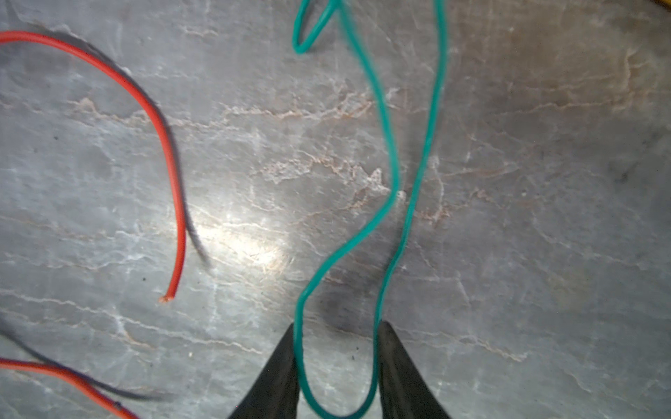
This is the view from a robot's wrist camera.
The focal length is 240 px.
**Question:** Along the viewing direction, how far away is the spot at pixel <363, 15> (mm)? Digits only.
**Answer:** 94

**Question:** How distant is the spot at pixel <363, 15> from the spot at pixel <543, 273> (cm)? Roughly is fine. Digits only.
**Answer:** 13

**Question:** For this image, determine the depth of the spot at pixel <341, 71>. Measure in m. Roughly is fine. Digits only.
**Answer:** 0.10

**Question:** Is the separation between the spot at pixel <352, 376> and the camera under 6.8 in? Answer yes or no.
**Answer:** yes

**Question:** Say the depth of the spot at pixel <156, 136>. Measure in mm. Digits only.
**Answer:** 100

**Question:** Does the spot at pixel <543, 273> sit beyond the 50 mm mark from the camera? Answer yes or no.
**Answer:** yes

